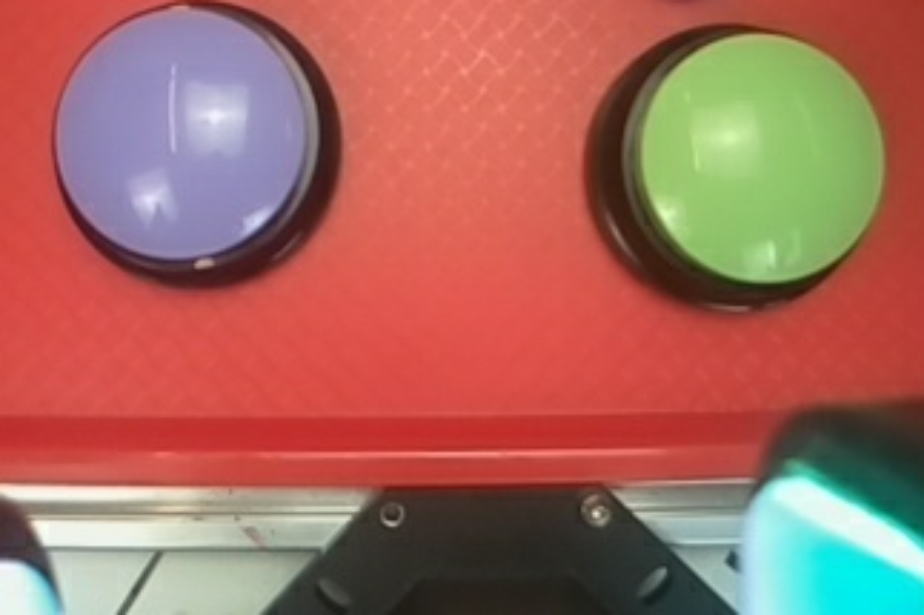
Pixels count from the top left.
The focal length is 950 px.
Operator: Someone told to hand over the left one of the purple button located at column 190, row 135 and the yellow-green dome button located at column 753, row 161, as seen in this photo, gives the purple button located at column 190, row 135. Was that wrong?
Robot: No
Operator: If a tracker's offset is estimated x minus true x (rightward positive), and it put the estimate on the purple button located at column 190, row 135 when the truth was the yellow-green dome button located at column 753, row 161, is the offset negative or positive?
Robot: Negative
